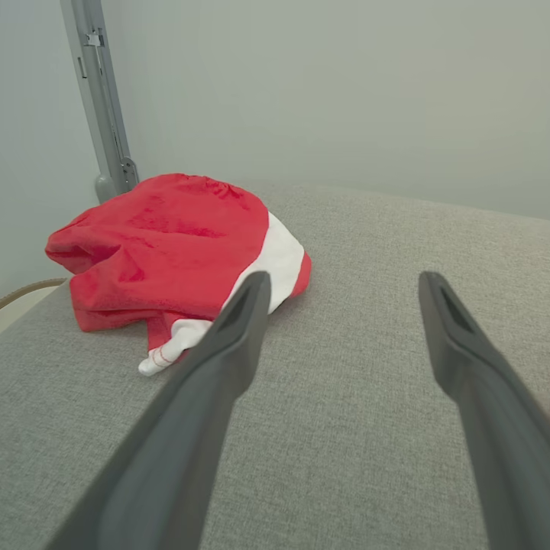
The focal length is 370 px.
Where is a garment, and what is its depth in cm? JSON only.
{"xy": [160, 250], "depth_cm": 26.6}
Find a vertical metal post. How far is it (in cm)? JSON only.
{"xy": [115, 182], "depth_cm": 78.3}
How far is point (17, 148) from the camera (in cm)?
55.0
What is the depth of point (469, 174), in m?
0.732
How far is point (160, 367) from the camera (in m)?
0.218
